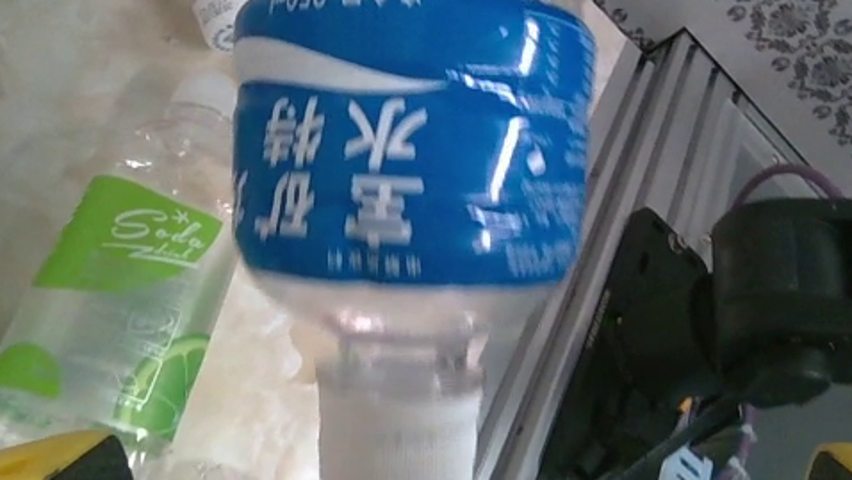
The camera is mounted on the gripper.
Prompt: Which way would a fan aimed from the blue-labelled bottle at [419, 175] at the lime-labelled bottle at [125, 300] push the air, left or right as seen by the camera? Format: JSON
Response: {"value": "left"}

Prompt: Under the convention that brightness falls off with distance from the lens in a depth image, which object shows up more dimly, the blue-labelled bottle at [419, 175] or the lime-labelled bottle at [125, 300]? Format: JSON
Response: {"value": "the lime-labelled bottle"}

Prompt: Sweeping a sheet leftward across the whole view, which ends up covered last: the blue-labelled bottle at [419, 175] or the lime-labelled bottle at [125, 300]? Format: JSON
Response: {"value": "the lime-labelled bottle"}

Prompt: Compared with the lime-labelled bottle at [125, 300], does the blue-labelled bottle at [419, 175] need the focus ring turned more toward minimum focus? Format: JSON
Response: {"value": "yes"}

